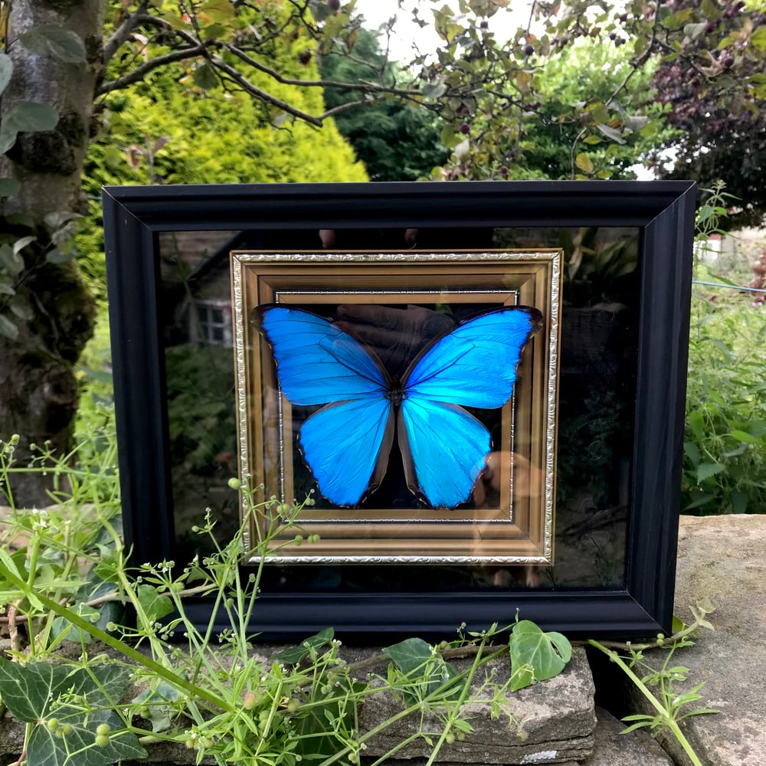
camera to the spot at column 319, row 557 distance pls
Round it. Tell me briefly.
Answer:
0.35 meters, roughly.
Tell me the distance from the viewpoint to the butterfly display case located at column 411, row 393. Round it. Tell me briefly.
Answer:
0.34 meters, roughly.
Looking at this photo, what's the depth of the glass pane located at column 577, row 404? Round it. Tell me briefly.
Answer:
Roughly 0.34 meters.
